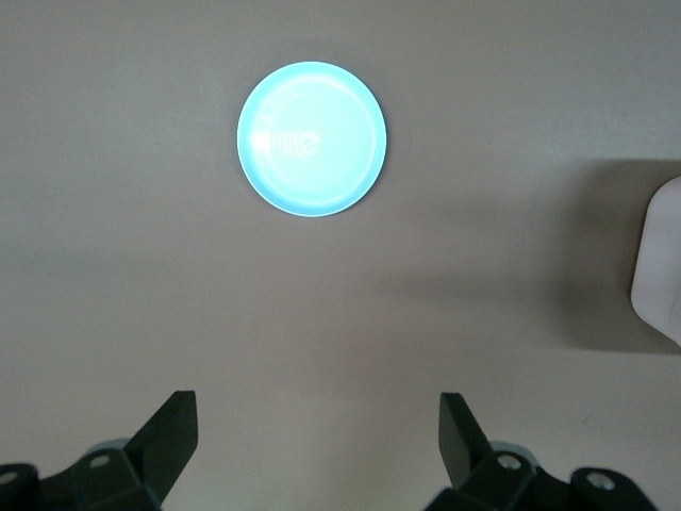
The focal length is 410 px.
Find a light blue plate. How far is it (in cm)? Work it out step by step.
Position in the image: (311, 133)
Endpoints: (311, 62), (311, 216)
Apparent span = 216 − 62 = 154 px
True span ≈ 18.6 cm
Distance = focal length × true span ÷ apparent span = 410 × 18.6 ÷ 154 = 49.5 cm
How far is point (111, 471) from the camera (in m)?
0.100
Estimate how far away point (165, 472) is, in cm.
12.6
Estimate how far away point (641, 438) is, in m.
0.597
